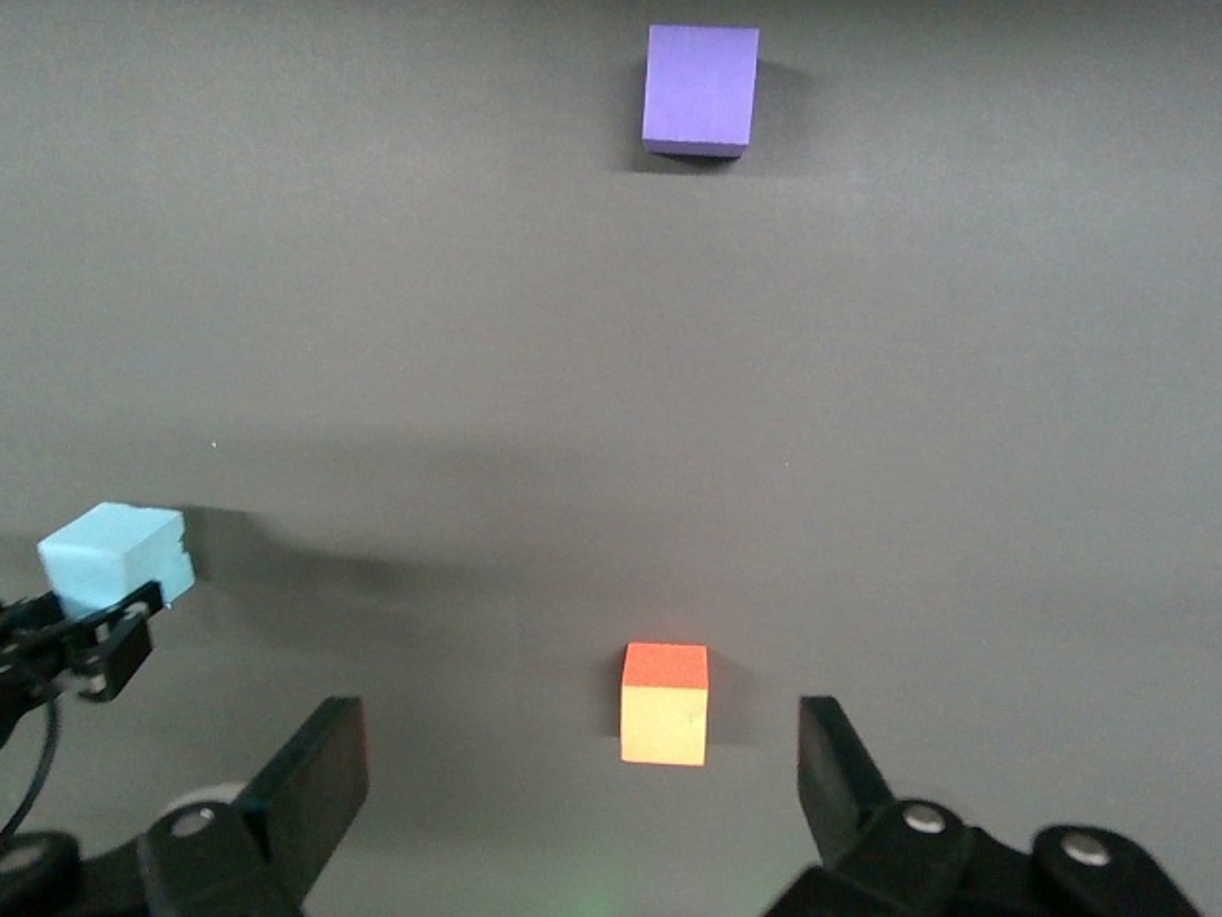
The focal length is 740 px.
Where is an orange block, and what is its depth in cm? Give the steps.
Pixel: (665, 702)
Edge pixels: (660, 765), (667, 643)
Size in pixels = √((667 - 660)² + (765 - 643)²) = 122 px
Real size ≈ 8.7 cm
Depth = focal length · real size / size in pixels = 740 · 8.7 / 122 = 52.8 cm
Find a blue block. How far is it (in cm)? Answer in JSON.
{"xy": [115, 554], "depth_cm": 49.4}
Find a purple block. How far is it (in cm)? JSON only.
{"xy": [701, 88], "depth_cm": 41.0}
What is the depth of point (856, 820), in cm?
11.3
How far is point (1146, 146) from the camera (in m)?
0.450
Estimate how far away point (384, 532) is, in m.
0.567
